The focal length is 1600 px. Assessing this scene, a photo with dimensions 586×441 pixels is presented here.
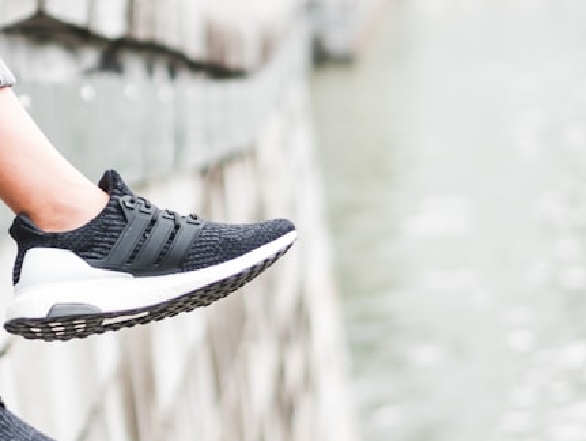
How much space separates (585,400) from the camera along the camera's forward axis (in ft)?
33.0

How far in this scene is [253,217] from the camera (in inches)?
224

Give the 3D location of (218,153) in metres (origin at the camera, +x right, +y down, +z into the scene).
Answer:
(-0.22, -0.20, 4.77)

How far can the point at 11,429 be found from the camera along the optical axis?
6.04 ft

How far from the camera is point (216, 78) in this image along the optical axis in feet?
16.5

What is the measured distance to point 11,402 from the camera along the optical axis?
260 cm

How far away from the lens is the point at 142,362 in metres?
3.58

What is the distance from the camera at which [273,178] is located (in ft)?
21.2

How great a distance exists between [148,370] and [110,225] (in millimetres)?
1734

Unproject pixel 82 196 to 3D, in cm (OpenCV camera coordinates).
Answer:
(-25, -3, 194)

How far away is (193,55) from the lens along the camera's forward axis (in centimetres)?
448

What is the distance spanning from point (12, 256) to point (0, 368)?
0.79 ft

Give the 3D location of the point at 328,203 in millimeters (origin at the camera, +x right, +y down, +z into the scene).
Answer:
(337, -162, 15266)

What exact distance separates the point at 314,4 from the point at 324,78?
55.0 inches

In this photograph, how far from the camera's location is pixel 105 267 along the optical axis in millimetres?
1924

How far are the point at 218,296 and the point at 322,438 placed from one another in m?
5.19
